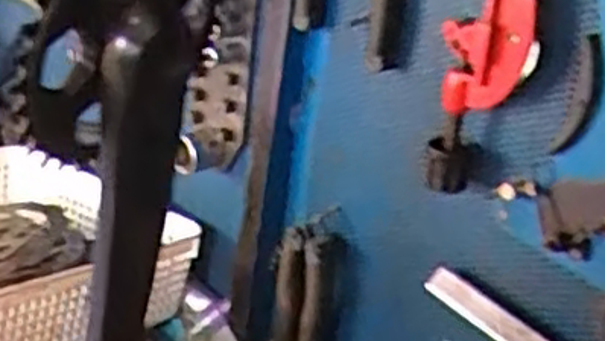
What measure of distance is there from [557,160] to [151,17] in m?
0.252

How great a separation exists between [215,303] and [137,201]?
0.399 m

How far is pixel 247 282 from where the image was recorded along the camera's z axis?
0.820 meters

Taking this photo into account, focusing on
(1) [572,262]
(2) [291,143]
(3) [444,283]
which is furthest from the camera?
(2) [291,143]

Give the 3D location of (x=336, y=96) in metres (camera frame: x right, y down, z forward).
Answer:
(0.024, -0.052, 0.701)

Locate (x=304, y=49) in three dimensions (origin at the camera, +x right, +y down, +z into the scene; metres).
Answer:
(0.002, -0.086, 0.700)

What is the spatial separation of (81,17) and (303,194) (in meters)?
0.386

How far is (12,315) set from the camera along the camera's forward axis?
2.210ft

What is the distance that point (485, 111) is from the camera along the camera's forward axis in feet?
1.899

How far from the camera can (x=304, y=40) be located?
697 millimetres

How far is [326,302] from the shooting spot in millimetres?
731

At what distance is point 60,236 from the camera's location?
2.674ft

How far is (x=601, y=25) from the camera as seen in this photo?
52.0 centimetres

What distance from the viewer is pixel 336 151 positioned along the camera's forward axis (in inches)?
28.38

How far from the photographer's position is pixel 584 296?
56.0cm

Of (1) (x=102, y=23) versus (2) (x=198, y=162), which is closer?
(1) (x=102, y=23)

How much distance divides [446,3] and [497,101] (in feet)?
0.269

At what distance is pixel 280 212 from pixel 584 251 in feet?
0.921

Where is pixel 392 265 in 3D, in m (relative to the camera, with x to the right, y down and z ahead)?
(0.062, 0.065, 0.687)

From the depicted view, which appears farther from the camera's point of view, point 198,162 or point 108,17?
point 198,162

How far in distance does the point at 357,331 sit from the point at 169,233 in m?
0.177

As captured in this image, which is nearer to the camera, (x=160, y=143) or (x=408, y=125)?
(x=160, y=143)

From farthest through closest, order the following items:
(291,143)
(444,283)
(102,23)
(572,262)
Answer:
(291,143) → (444,283) → (572,262) → (102,23)
